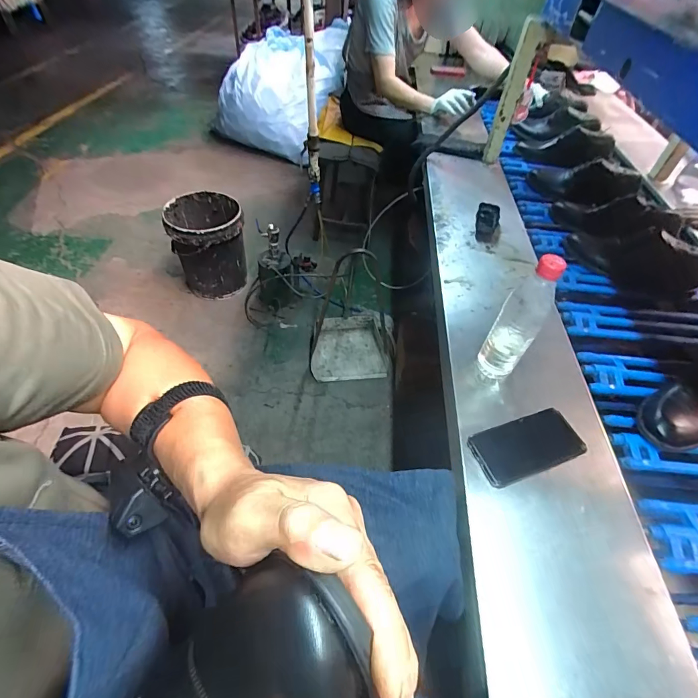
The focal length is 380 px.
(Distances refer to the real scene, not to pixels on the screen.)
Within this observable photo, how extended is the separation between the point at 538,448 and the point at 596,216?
793 millimetres

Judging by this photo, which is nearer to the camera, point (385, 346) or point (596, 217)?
point (596, 217)

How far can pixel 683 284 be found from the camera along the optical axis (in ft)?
2.875

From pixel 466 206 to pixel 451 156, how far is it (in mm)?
339

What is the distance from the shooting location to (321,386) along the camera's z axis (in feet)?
5.230

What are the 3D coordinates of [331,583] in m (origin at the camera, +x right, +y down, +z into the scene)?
(-0.007, 0.095, 0.153)

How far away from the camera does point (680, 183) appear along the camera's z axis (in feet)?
4.137

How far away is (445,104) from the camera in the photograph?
1467mm

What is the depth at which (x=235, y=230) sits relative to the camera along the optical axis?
1.694m

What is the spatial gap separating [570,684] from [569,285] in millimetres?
787

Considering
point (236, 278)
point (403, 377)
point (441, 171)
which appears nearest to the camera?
point (441, 171)

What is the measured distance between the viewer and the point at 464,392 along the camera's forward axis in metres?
0.685

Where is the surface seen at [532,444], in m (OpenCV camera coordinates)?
(0.280, 0.145, 0.578)

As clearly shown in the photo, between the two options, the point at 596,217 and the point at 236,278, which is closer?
the point at 596,217

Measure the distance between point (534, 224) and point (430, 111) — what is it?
2.488 ft

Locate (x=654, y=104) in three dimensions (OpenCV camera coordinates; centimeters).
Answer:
(45.7, -36.6, 56.8)

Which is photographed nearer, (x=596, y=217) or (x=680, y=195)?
(x=596, y=217)

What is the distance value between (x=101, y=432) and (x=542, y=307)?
735mm

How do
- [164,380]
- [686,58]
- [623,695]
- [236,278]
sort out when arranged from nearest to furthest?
[164,380] < [623,695] < [686,58] < [236,278]

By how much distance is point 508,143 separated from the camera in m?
1.502

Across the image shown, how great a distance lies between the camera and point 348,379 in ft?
5.446

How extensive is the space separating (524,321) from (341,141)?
1846mm

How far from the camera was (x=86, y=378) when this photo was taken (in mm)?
292
